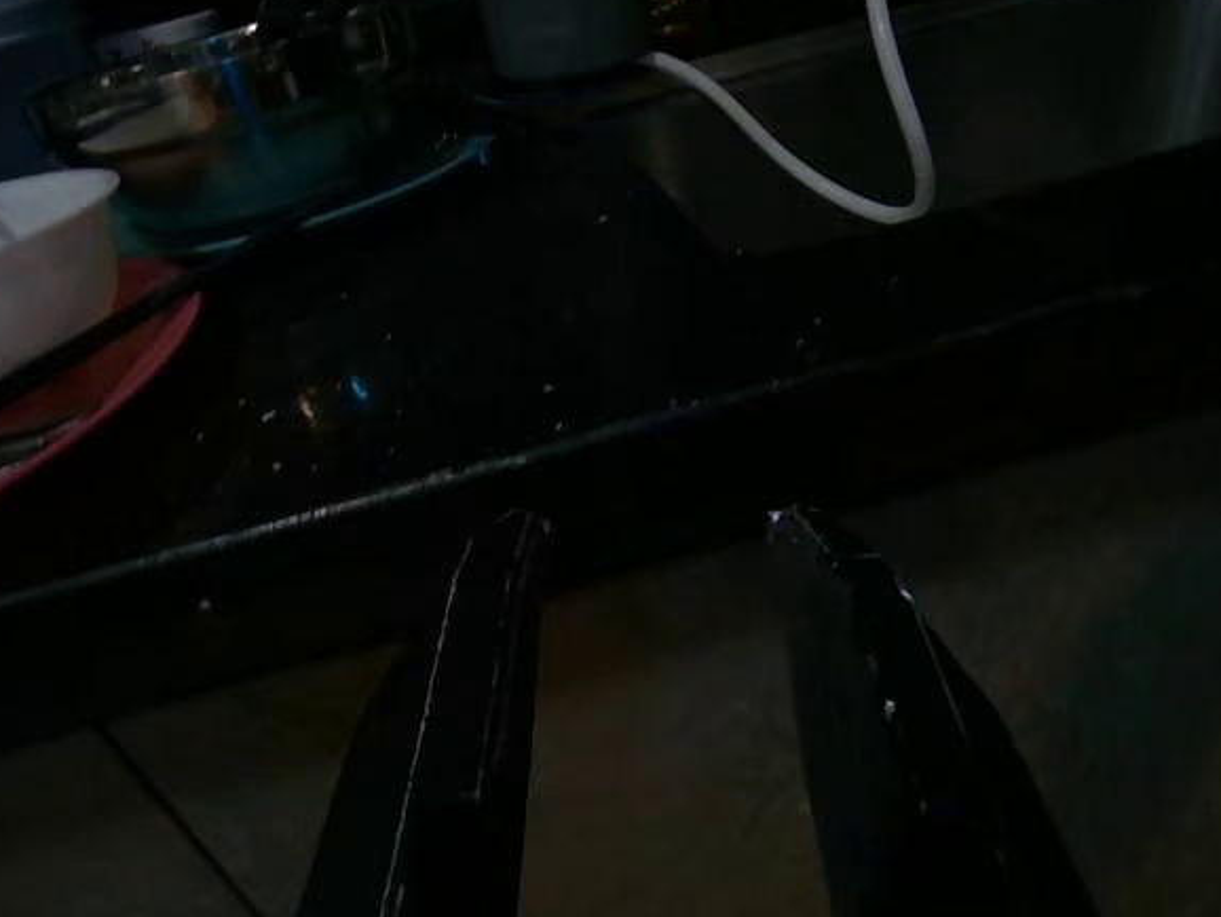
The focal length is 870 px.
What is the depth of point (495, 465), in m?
0.204
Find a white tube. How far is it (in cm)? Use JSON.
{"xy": [877, 5], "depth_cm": 49.9}
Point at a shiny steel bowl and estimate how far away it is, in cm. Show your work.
Location: (239, 163)
Endpoints: (97, 166), (400, 87)
Size in pixels = sqrt((400 - 97)^2 + (166 - 87)^2) = 313 px
Physical size: about 13.1 cm
Distance = focal length * physical size / size in pixels = 870 * 13.1 / 313 = 36.4 cm
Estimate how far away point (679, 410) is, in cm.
20.6
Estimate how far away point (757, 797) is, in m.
0.337
